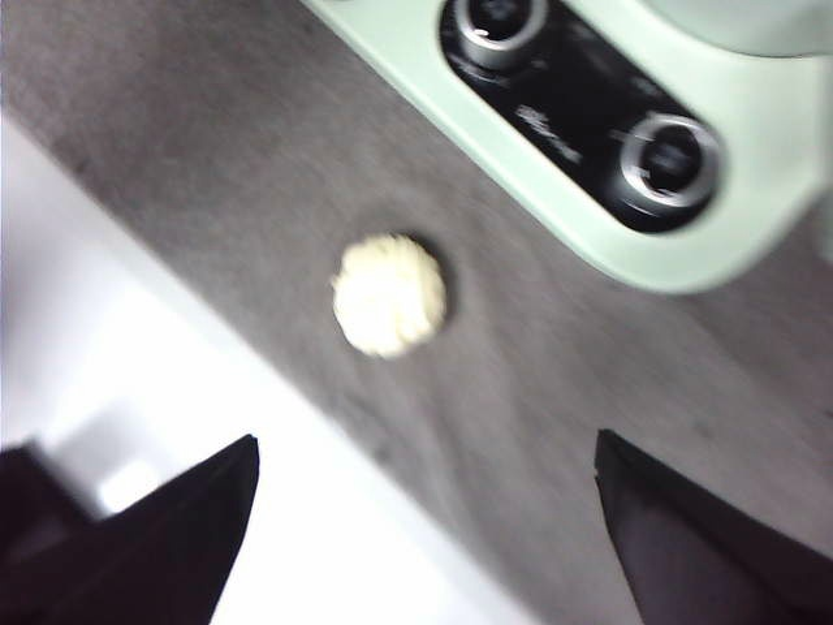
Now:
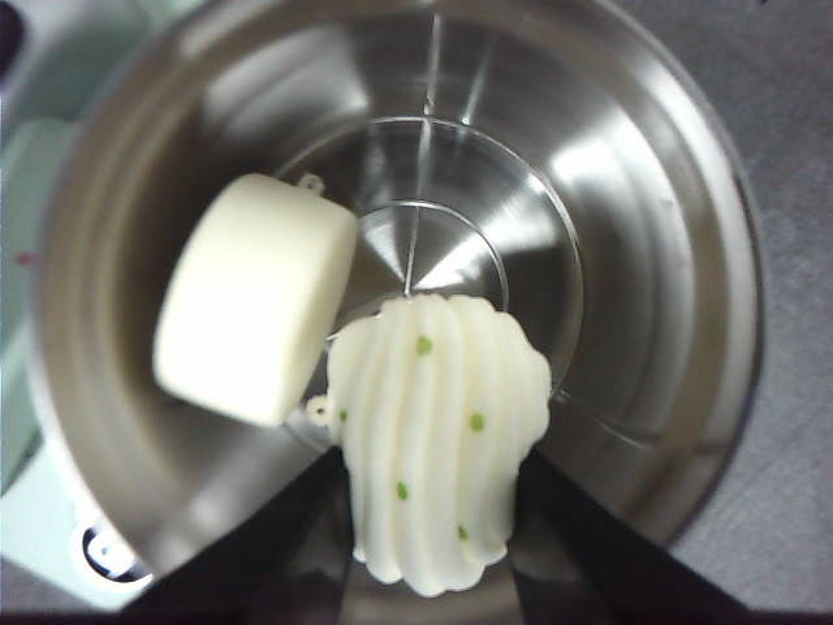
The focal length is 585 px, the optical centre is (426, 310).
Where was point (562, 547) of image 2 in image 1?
on the gripper
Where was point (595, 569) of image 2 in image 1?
on the gripper
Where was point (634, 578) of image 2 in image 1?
on the gripper
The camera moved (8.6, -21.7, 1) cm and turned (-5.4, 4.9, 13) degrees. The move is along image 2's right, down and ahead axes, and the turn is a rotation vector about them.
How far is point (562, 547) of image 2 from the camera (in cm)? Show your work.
Match in image 1: it moves with the camera, so can't triangulate
Depth ≈ 7.9 cm
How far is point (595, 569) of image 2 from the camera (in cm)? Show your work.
Match in image 1: it moves with the camera, so can't triangulate
Depth ≈ 7.3 cm
